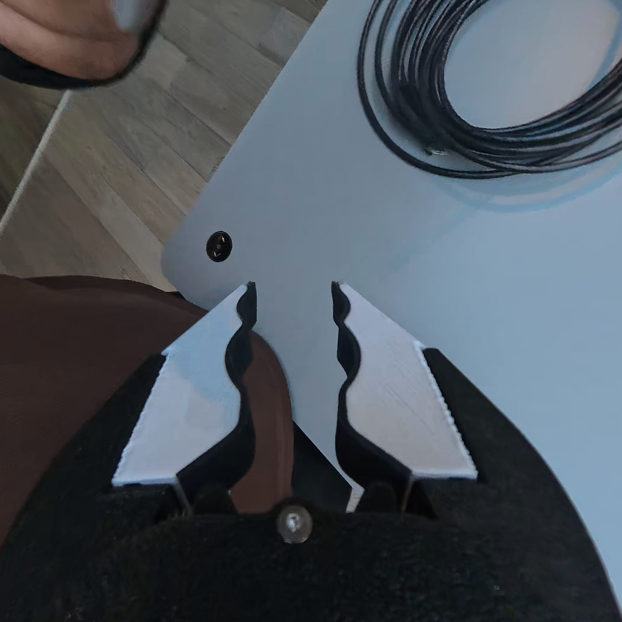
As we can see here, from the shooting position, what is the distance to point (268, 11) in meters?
1.234

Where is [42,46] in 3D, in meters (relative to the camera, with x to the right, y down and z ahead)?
(-0.097, -0.095, 0.113)

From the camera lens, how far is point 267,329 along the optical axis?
342mm

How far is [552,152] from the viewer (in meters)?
0.247

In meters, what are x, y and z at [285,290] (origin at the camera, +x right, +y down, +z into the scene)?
(-0.029, -0.022, 0.338)

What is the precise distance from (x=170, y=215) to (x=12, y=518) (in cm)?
141.9

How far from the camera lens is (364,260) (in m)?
0.310

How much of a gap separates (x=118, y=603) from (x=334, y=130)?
36.3 cm

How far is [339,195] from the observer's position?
12.64 inches

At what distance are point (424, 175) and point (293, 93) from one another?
0.170m

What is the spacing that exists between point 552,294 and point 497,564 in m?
0.268

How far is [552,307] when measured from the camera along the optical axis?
0.844ft

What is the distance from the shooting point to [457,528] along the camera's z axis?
0.181ft

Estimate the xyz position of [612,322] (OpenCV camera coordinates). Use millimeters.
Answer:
(219, 8, 244)

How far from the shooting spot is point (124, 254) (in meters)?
1.466

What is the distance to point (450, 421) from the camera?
75 mm

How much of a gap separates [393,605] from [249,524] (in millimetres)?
23
